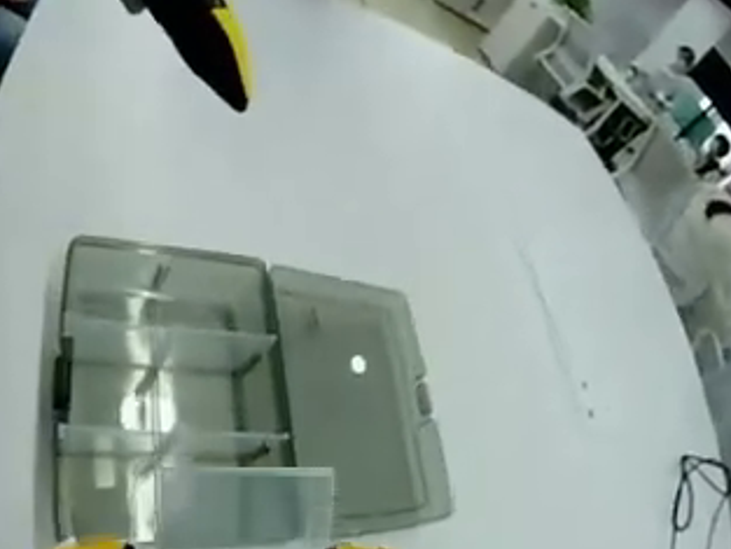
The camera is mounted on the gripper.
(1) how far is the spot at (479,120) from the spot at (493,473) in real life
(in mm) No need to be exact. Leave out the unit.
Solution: 557
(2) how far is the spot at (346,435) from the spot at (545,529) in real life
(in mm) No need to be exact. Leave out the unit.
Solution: 232
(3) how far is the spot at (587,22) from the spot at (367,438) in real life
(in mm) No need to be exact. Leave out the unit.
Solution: 4277
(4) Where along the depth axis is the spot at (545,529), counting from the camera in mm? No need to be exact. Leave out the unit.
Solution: 373
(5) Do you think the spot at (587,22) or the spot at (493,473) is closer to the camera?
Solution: spot at (493,473)
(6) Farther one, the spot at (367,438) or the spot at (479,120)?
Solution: spot at (479,120)
